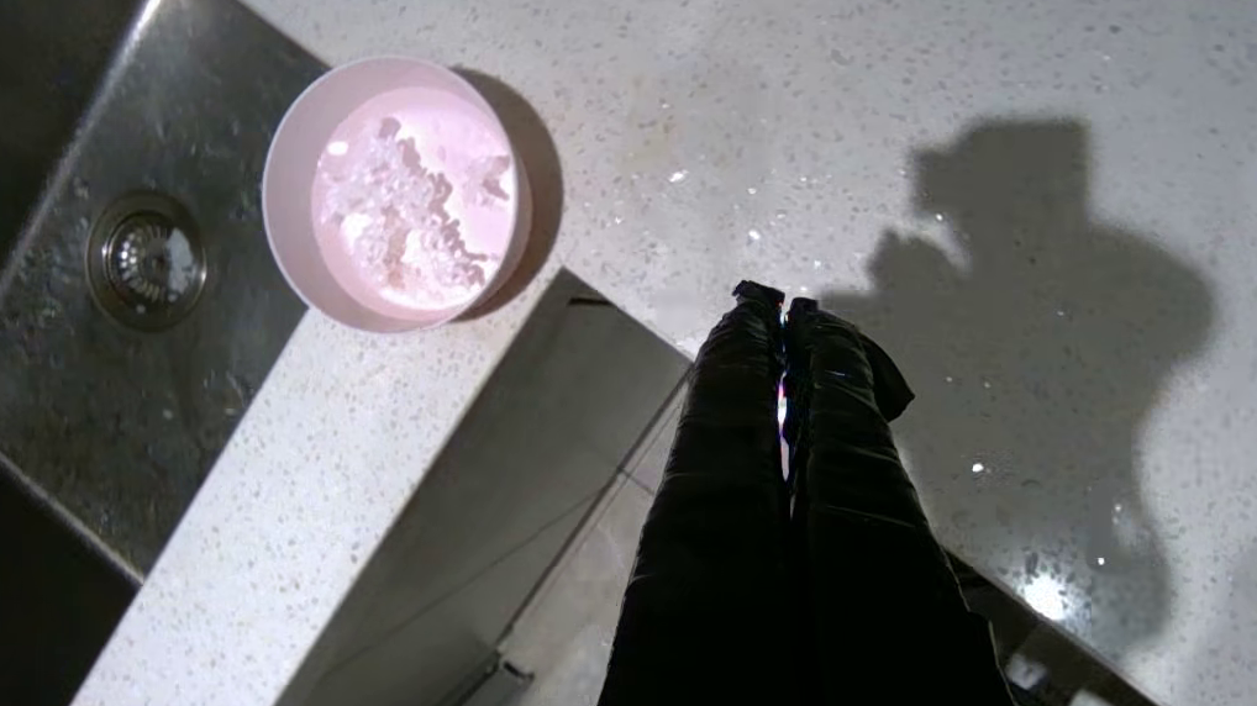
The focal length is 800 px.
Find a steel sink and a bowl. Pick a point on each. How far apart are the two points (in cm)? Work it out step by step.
Steel sink: pixel (117, 304), depth ≈ 68.2 cm
Bowl: pixel (396, 194), depth ≈ 37.3 cm
Gap across the image ≈ 35.7 cm
Depth gap = 68.2 - 37.3 = 30.9 cm
Total distance = √(gap across the image² + depth gap²) = √(35.7² + 30.9²) = 47.2 cm
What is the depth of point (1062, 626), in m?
0.35
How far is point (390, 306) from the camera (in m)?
0.38
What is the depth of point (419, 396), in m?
0.39
